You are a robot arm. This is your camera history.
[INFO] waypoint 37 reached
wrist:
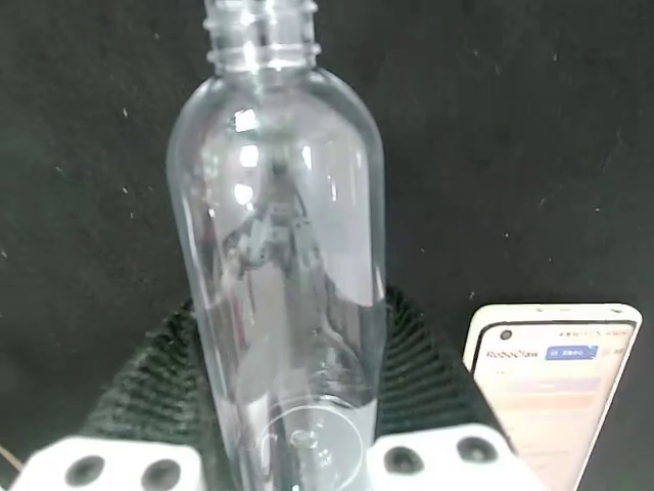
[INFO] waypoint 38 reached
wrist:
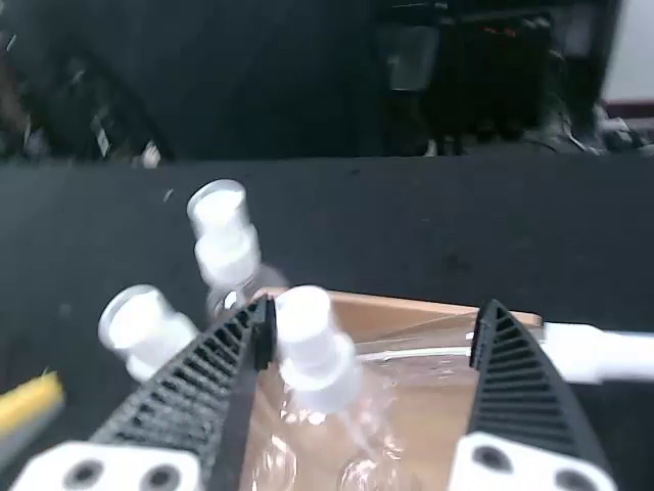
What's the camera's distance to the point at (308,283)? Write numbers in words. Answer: three hundred sixteen millimetres
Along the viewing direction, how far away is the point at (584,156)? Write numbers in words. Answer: three hundred forty-one millimetres
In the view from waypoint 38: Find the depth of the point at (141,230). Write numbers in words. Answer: four hundred six millimetres
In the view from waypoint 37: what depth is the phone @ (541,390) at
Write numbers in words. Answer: two hundred two millimetres
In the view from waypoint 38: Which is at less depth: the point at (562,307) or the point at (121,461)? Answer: the point at (121,461)
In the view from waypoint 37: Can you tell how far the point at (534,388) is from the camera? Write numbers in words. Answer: two hundred one millimetres
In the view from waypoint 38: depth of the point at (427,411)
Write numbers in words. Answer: two hundred thirty-one millimetres
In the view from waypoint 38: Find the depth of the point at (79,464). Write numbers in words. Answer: seventy-four millimetres
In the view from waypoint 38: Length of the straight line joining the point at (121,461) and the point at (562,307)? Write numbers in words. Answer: two hundred fifty-three millimetres
